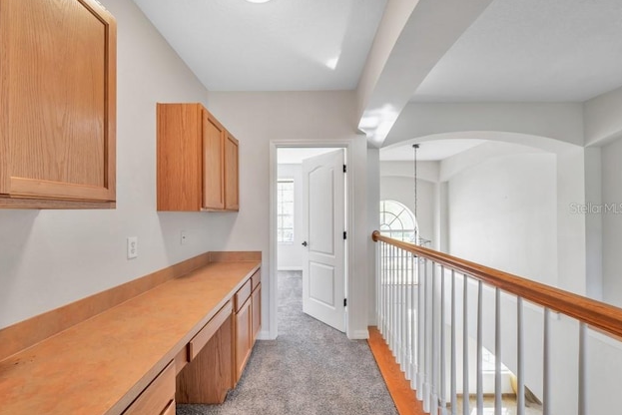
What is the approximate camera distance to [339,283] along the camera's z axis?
3.09 metres

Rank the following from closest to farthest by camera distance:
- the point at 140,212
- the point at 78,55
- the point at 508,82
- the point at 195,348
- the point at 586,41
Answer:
the point at 78,55 < the point at 195,348 < the point at 140,212 < the point at 586,41 < the point at 508,82

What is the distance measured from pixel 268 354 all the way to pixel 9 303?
1.99 meters

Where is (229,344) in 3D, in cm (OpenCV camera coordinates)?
(-56, 94, 193)

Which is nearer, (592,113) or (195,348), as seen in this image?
(195,348)

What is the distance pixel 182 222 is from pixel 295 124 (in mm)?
1443

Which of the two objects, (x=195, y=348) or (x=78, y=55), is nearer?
(x=78, y=55)

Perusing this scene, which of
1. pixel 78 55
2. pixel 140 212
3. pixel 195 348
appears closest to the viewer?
pixel 78 55

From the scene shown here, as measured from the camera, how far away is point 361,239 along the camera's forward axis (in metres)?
2.87

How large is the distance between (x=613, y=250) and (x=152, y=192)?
14.6 ft

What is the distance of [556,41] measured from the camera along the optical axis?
2.04 metres

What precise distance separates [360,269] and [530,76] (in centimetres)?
236

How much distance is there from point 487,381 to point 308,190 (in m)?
4.92

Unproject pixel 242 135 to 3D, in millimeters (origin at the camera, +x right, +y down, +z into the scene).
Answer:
(-699, -735, 2874)

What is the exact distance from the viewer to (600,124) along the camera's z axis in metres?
2.98

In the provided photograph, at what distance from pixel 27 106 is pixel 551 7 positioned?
2569mm

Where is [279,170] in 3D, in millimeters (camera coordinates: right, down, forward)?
(-713, -838, 6326)

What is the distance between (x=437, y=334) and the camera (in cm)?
159

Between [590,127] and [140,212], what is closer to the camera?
[140,212]

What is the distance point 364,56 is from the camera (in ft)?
7.34

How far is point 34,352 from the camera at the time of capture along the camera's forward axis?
1.01 meters

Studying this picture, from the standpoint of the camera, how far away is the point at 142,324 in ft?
4.09

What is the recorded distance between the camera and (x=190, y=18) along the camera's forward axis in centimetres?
183
